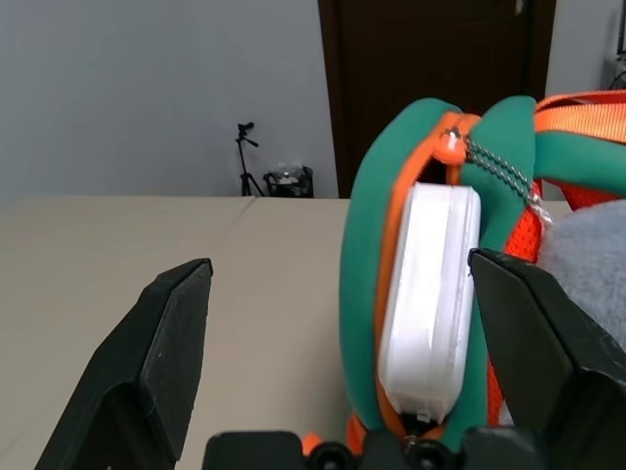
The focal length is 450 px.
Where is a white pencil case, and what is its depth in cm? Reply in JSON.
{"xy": [423, 353], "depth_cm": 18.1}
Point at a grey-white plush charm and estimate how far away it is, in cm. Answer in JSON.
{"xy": [608, 253], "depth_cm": 14.7}
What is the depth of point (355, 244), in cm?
21.6
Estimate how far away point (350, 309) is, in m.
0.218
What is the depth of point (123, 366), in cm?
7.8
